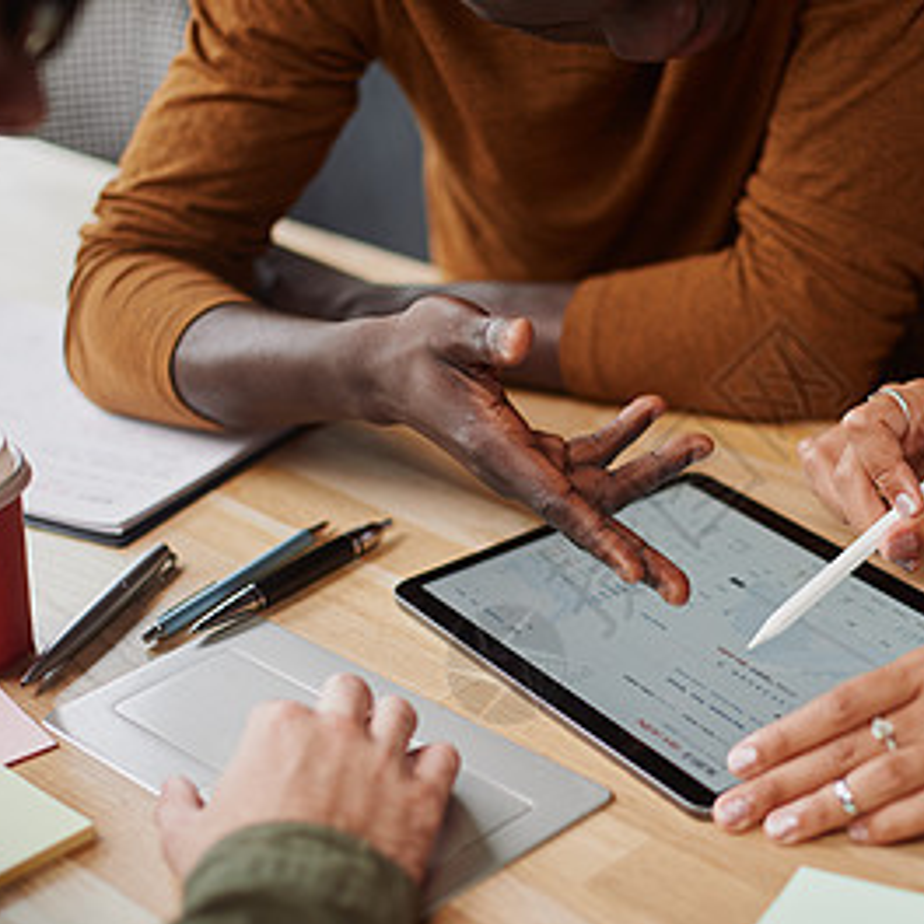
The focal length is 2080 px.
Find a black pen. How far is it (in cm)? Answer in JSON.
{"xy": [295, 575], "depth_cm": 99.9}
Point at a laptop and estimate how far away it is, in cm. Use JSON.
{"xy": [292, 670], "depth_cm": 94.5}
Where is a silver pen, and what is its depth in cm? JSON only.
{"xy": [106, 610], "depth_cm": 97.4}
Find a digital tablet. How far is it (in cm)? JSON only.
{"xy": [663, 645], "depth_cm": 95.3}
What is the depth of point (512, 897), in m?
0.833
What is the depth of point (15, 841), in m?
0.845
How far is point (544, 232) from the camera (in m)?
1.342
